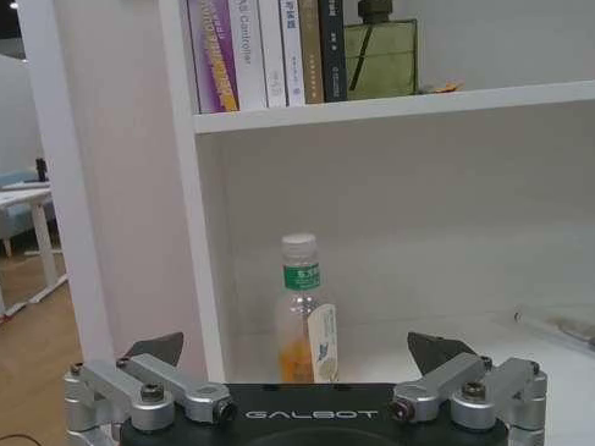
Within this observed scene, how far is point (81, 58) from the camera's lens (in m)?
0.676

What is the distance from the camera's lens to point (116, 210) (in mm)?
725

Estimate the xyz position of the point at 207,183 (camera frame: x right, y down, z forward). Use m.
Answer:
(-0.100, -0.043, 0.525)

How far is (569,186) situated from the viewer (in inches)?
29.66

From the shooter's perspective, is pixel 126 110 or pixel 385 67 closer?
pixel 385 67

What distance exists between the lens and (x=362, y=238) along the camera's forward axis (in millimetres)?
752

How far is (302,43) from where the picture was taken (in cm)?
50.7

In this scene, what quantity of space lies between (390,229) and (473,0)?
1.125 feet

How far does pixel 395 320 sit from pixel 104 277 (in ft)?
1.545

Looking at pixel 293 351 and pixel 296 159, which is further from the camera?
pixel 296 159

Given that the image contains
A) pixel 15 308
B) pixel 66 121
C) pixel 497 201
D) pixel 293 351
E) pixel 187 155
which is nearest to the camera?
pixel 187 155

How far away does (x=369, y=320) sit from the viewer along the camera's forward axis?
78.1cm

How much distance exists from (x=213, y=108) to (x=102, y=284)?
14.97 inches

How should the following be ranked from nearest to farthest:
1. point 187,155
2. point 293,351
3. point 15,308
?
point 187,155, point 293,351, point 15,308

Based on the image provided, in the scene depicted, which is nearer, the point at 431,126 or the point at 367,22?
the point at 367,22

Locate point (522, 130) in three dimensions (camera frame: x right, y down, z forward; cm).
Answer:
(33.2, -13.7, 72.9)

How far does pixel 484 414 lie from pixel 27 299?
3628 mm

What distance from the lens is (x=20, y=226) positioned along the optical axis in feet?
14.458

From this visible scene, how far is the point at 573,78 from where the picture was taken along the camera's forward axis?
72.0 cm

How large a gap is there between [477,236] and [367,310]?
0.207 meters

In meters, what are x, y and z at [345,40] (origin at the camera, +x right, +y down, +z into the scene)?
(0.056, -0.214, 0.572)

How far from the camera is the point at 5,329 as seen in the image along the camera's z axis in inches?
108.41

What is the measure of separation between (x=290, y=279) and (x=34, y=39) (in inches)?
19.68
